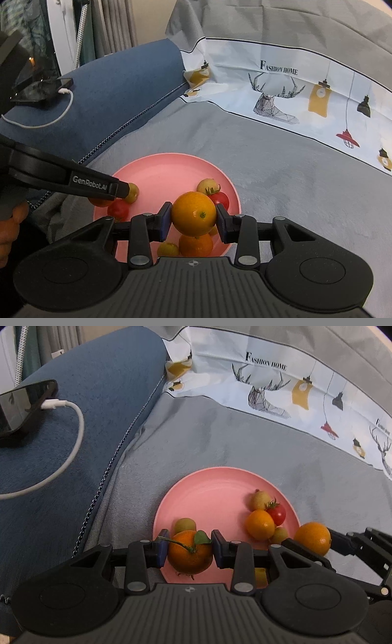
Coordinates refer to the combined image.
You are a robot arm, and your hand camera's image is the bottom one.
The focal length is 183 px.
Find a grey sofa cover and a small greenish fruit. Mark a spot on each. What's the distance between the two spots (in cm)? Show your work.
Grey sofa cover: pixel (220, 436), depth ~ 32.7 cm
Small greenish fruit: pixel (185, 525), depth ~ 20.6 cm
Gap in the image plane ~ 15.3 cm
Depth gap = 32.7 - 20.6 = 12.1 cm
Total distance = sqrt(gap in the image plane**2 + depth gap**2) = sqrt(15.3**2 + 12.1**2) = 19.5 cm
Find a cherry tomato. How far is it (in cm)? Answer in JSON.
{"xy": [277, 513], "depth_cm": 22.5}
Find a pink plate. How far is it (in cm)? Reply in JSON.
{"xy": [208, 492], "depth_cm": 24.9}
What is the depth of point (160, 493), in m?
0.239
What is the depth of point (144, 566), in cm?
7.5
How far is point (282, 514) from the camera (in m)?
0.227
